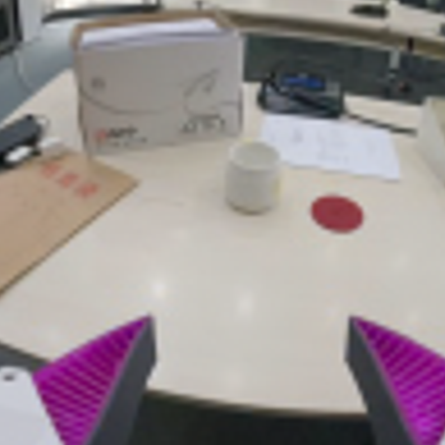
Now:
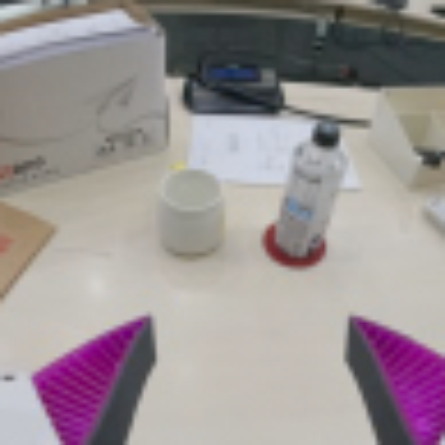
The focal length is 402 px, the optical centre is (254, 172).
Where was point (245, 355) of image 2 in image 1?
[281, 288]
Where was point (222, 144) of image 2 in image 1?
[287, 136]
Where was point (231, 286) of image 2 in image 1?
[278, 237]
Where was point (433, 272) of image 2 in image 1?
out of view
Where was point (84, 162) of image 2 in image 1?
[169, 137]
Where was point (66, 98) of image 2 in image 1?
[160, 80]
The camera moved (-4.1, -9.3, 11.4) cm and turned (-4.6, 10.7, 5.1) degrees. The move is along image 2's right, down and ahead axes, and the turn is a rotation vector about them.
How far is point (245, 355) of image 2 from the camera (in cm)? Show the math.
Same point in image 1: (281, 288)
Lens distortion: too large to triangulate
Depth ≈ 41.8 cm
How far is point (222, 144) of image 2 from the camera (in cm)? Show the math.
Same point in image 1: (287, 136)
Lens distortion: small
With the camera's turn undone = (287, 136) rotated by (4.6, -10.7, -5.1) degrees = (207, 103)
Parallax in y = 103 - 144 = -41 px
Pixels from centre = 103 - 172 = -69 px
Depth = (focal length · move down - pixels from centre · move ahead) / parallax = (402 · (-9.3) - (-69) · 11.4) / (-41) = (-3738.6 - (-786.6)) / (-41) = -2952 / (-41) = 72.0 cm
